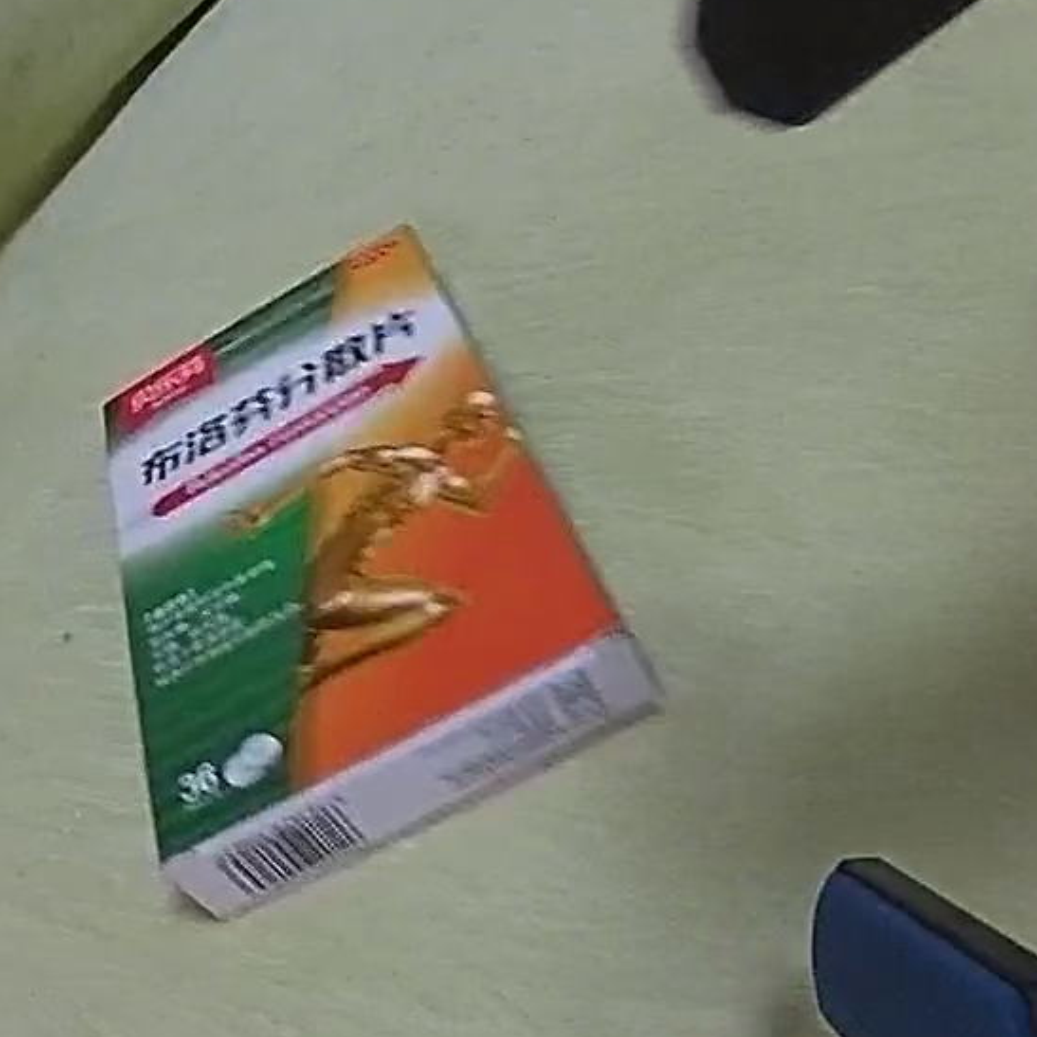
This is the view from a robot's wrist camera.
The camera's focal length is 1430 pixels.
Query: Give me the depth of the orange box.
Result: Roughly 9.6 inches.
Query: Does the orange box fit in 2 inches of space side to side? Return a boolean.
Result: False
